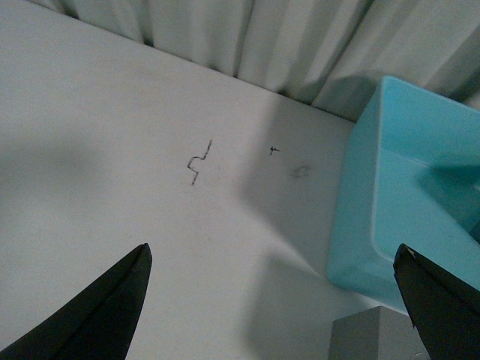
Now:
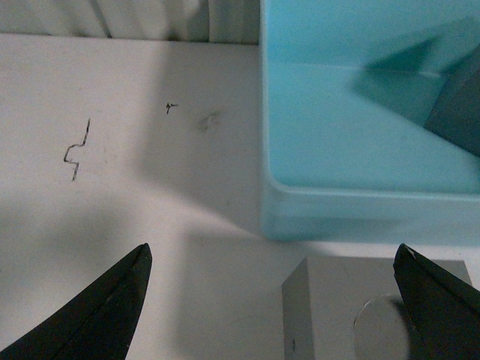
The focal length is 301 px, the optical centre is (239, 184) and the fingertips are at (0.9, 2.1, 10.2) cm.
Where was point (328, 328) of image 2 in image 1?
out of view
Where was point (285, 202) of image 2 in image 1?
[374, 262]
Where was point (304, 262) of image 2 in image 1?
[374, 310]
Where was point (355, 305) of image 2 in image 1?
[408, 353]
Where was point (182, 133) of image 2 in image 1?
[279, 175]
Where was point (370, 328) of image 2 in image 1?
out of view
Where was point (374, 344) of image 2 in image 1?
out of view
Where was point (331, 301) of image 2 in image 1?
[393, 345]
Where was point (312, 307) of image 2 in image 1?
[378, 343]
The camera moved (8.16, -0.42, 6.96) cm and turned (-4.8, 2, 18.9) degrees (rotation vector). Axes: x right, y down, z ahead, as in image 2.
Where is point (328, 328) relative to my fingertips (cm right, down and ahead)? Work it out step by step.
Same point in image 1: out of view, so can't triangulate
Estimated depth ~ 14.2 cm
Right of the camera = (x - centre x) * depth / focal length = (328 - 239) * 14.2 / 301 = 4.2 cm
Down from the camera = (y - centre y) * depth / focal length = (328 - 184) * 14.2 / 301 = 6.8 cm
From the fingertips = (right, down, depth) - fingertips = (4.2, 6.8, 14.2) - (0.9, 2.1, 10.2) = (3.3, 4.7, 4.0) cm
If I closed now, would that point be between the fingertips? no
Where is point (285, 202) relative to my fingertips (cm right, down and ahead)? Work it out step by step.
Same point in image 1: (374, 262)
Lens distortion: small
With the camera's turn undone = (374, 262) rotated by (4.8, -2, -18.9) degrees = (374, 190)
Shift in x = 374 - 285 = 89 px
Pixels from centre = 374 - 239 = 135 px
Depth = (focal length * move right - pixels from centre * move ahead) / shift = (301 * 8.16 - 135 * 6.96) / 89 = (2456.16 - 939.6) / 89 = 1516.56 / 89 = 17.0 cm
Right of the camera = (x - centre x) * depth / focal length = (285 - 239) * 17.0 / 301 = 2.6 cm
Down from the camera = (y - centre y) * depth / focal length = (202 - 184) * 17.0 / 301 = 1.0 cm
From the fingertips = (right, down, depth) - fingertips = (2.6, 1.0, 17.0) - (0.9, 2.1, 10.2) = (1.7, -1.1, 6.8) cm
If I closed now, would that point be between the fingertips? no
